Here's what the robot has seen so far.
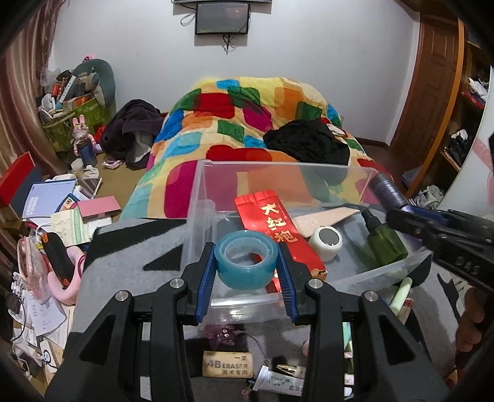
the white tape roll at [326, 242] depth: 0.197 metres
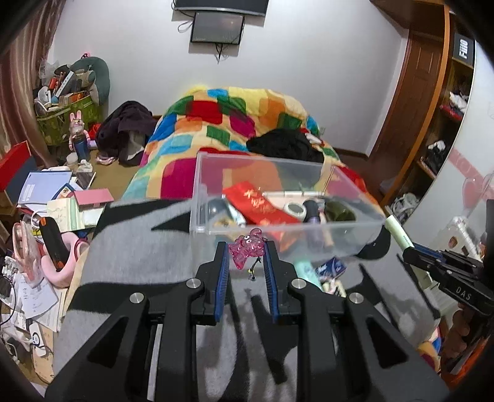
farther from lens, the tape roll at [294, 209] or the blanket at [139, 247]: the tape roll
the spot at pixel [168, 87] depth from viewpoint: 1.343 metres
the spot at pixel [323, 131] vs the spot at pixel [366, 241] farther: the spot at pixel [323, 131]
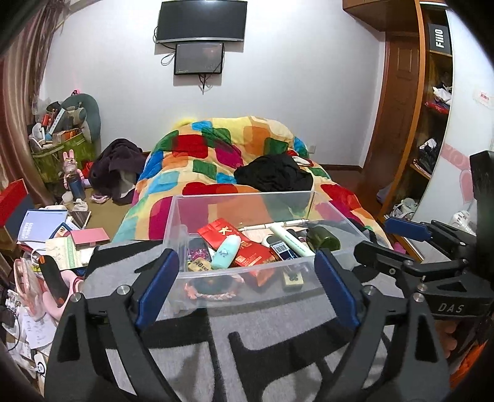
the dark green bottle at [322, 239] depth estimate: 0.252 metres
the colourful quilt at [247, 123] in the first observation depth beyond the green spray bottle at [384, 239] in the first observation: 0.487 metres
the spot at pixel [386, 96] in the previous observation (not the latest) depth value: 1.634 metres
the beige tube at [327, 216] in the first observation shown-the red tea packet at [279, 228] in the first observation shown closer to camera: the red tea packet
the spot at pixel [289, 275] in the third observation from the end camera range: 0.082 metres
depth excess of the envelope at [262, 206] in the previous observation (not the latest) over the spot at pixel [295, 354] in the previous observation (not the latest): 0.144 metres
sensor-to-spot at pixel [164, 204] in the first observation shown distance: 0.345 metres
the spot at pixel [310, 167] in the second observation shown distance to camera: 0.328 metres
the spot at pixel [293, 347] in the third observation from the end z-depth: 0.126 metres
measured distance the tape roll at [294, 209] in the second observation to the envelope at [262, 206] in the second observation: 0.050 metres
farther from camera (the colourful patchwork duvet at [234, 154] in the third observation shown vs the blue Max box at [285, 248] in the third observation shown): the colourful patchwork duvet
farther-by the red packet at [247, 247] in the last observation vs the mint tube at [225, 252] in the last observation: 0.035 metres
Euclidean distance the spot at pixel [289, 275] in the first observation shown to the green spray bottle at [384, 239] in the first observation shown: 0.185 metres
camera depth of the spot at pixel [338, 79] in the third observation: 1.563 metres
